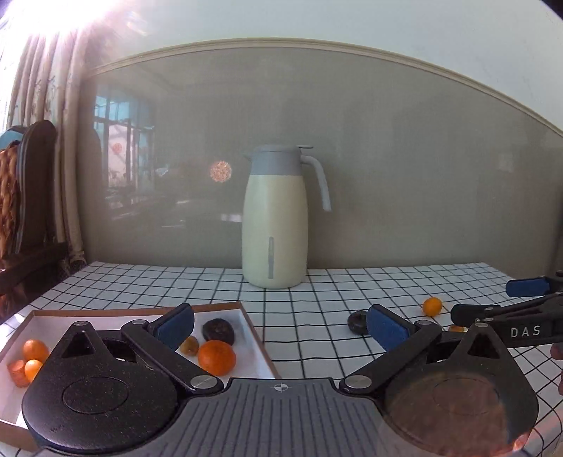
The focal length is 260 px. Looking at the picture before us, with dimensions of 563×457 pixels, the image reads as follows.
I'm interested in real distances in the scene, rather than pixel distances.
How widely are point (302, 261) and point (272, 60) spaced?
0.474m

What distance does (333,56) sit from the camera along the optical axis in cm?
51.7

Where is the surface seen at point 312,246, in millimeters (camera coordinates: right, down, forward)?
(73, 10, 627)

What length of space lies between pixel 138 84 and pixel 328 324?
702 millimetres

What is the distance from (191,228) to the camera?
608mm

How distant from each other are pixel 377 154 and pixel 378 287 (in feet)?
1.028

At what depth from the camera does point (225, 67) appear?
0.518 metres

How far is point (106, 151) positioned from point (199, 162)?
0.274 meters

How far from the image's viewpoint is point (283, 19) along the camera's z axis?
1.626 feet

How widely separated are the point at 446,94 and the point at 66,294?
104.2 centimetres

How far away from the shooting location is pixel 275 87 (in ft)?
1.759

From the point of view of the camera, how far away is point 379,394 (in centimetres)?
5.9

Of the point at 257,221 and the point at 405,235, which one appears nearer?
the point at 257,221

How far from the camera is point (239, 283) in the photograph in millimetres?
519

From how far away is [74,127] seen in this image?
0.497 metres

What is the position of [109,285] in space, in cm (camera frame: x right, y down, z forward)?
(-35.9, 8.9, 46.1)

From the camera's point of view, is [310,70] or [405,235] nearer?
[310,70]

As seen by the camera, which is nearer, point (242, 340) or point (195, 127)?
point (242, 340)

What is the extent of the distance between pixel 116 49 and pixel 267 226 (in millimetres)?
691

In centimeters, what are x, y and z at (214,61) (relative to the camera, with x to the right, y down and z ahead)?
(-16.3, -44.0, 51.2)

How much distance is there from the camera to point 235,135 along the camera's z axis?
1.842 ft

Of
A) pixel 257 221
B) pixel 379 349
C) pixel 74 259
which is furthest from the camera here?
pixel 74 259

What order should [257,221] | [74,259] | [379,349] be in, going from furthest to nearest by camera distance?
1. [74,259]
2. [257,221]
3. [379,349]
